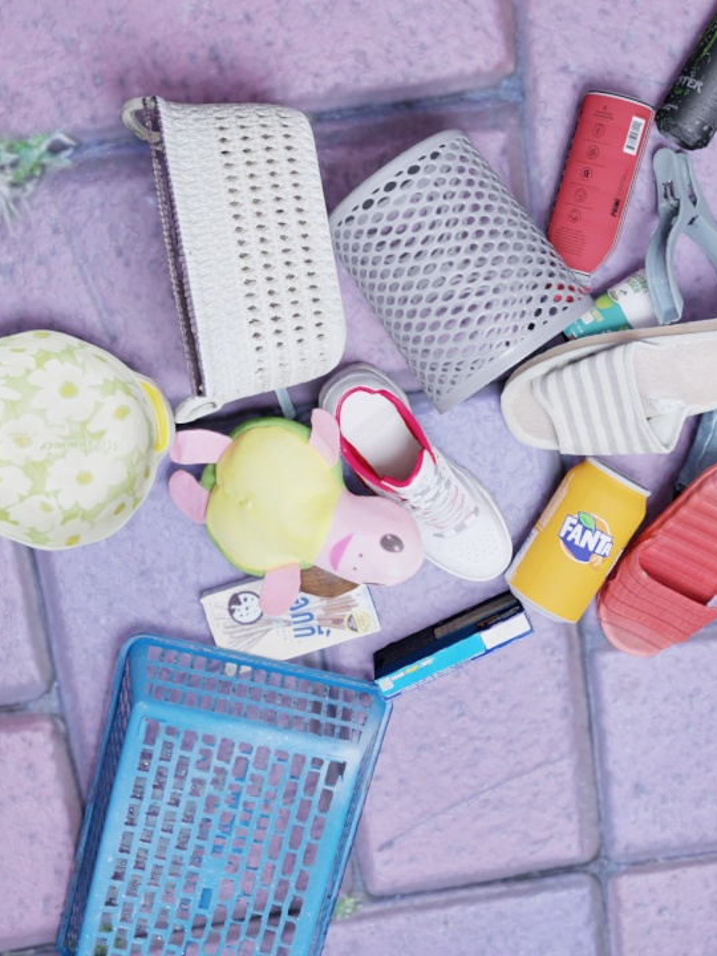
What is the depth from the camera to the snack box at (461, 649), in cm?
111.7
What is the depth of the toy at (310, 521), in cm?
103.9
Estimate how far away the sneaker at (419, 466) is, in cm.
107.1
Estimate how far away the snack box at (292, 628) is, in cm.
112.9
